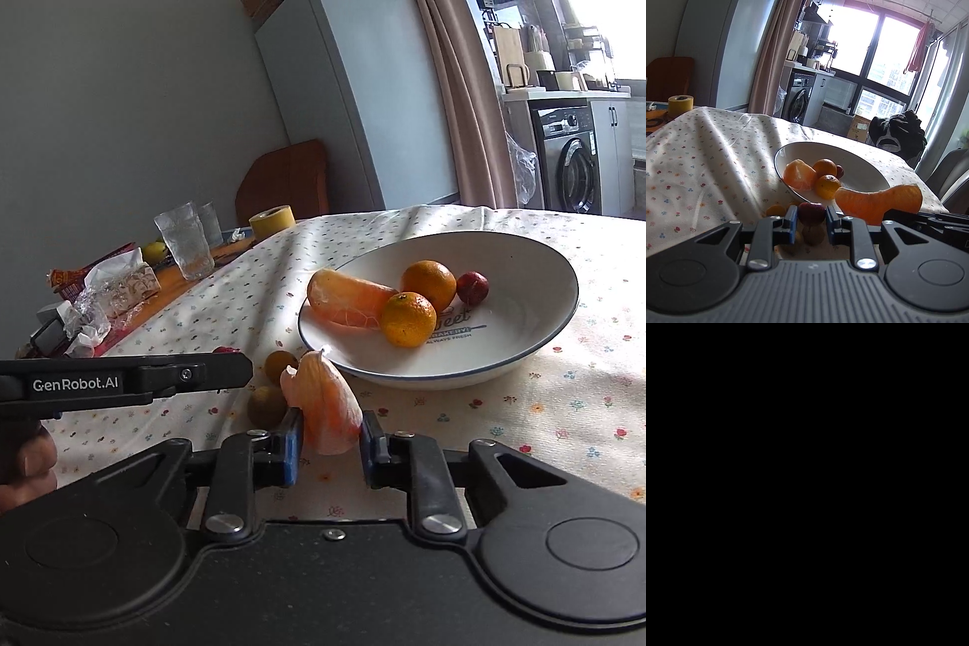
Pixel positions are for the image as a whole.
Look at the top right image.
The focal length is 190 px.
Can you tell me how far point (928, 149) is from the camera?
45.84 inches

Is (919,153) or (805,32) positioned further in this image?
(805,32)

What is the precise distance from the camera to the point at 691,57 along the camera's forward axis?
822 mm

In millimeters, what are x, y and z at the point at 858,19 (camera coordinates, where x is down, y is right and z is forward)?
(-2207, 761, 2147)

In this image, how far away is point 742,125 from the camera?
0.46 m

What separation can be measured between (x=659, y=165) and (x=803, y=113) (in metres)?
2.05

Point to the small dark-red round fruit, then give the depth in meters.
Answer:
(811,212), 0.129 meters

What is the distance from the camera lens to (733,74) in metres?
0.92

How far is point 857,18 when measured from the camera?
2.14 metres

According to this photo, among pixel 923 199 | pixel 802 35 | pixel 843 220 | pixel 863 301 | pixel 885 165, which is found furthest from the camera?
pixel 802 35

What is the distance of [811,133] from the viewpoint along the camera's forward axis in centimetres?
53.2

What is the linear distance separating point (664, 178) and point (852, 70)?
9.491 feet

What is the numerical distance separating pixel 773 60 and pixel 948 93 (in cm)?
141.5

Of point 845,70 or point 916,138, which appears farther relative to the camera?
point 845,70

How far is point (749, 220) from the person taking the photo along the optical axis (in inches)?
8.21

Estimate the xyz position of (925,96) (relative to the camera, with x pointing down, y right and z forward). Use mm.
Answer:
(-776, 1380, 1743)

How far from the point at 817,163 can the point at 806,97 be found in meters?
1.92

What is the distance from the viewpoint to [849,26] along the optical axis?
225.2 centimetres
